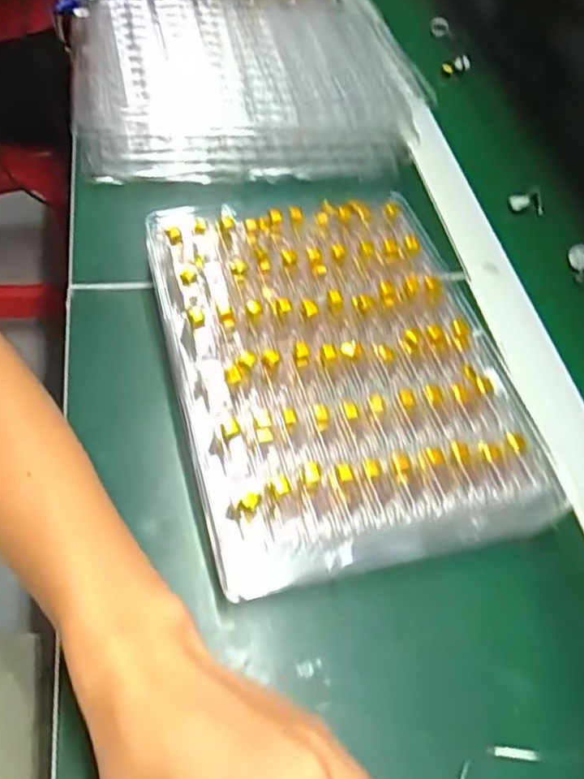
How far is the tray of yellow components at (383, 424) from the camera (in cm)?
41.2
